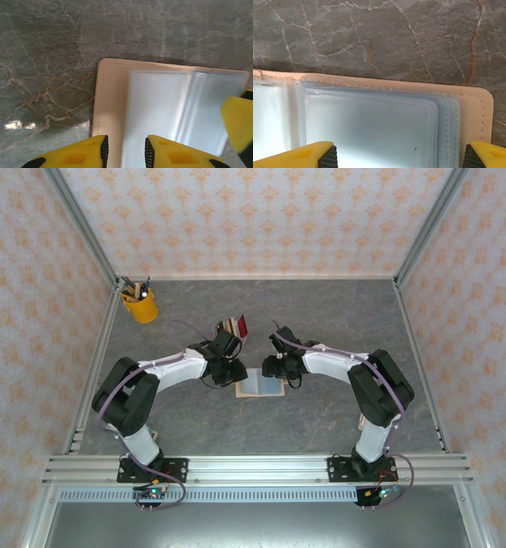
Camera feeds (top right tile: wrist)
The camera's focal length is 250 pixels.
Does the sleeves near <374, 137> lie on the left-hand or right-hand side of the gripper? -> left
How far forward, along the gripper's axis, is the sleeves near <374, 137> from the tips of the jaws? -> roughly 0.8 centimetres
